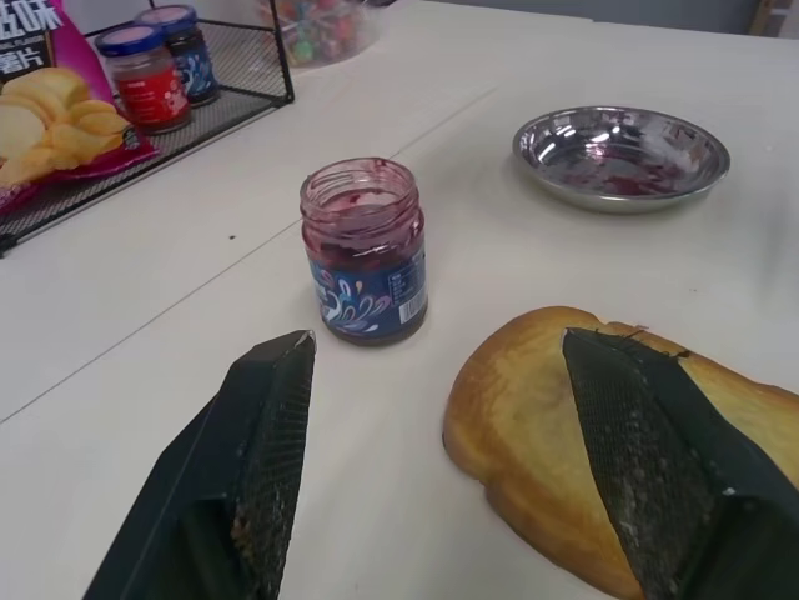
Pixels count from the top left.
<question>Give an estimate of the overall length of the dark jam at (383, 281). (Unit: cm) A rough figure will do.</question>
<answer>9 cm end to end.</answer>
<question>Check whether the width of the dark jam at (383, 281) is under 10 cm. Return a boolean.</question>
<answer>True</answer>
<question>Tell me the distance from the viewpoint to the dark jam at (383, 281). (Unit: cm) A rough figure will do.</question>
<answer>Its depth is about 22 cm.</answer>
